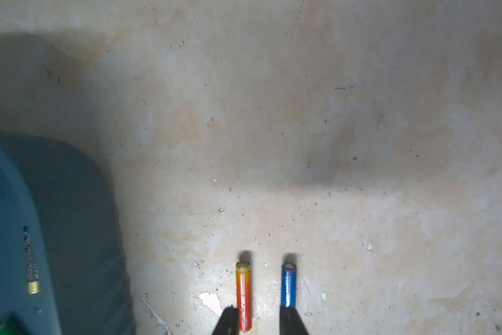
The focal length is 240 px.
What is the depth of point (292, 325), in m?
0.080
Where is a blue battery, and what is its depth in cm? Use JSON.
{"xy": [287, 268], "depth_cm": 15.5}
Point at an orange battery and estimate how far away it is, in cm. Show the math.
Pixel: (242, 266)
Edges: (243, 260), (245, 331)
Size in pixels = sqrt((245 - 243)^2 + (331 - 260)^2) = 71 px
Actual size: about 4.5 cm
Depth = focal length * actual size / size in pixels = 240 * 4.5 / 71 = 15.2 cm
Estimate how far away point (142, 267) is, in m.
0.169
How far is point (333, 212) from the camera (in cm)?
15.7
